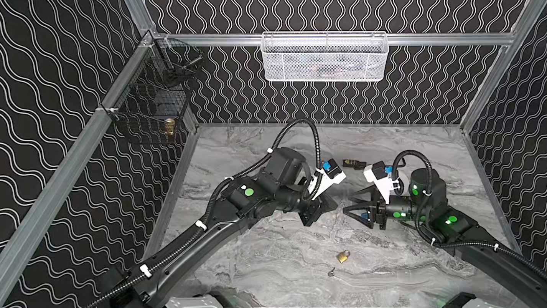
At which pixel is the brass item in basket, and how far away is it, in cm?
(169, 122), 82.4 cm
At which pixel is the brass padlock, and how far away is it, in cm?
(342, 257), 86.4 cm
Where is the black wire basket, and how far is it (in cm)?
(151, 100), 95.1 cm
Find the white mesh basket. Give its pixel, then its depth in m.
(314, 56), 1.291 m
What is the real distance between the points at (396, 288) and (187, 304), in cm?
55.9
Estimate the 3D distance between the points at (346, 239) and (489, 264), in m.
0.46
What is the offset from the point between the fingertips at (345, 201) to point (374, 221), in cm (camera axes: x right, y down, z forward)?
5.9, 3.4, -6.6
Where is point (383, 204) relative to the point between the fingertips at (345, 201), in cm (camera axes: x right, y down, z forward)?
7.7, -0.6, -7.7
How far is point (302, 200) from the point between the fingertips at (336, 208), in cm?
12.7
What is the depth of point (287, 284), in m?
0.83
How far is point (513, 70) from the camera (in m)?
0.98
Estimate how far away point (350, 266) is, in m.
0.86
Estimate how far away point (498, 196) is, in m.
1.05
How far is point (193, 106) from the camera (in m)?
1.19
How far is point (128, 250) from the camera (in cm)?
84.3
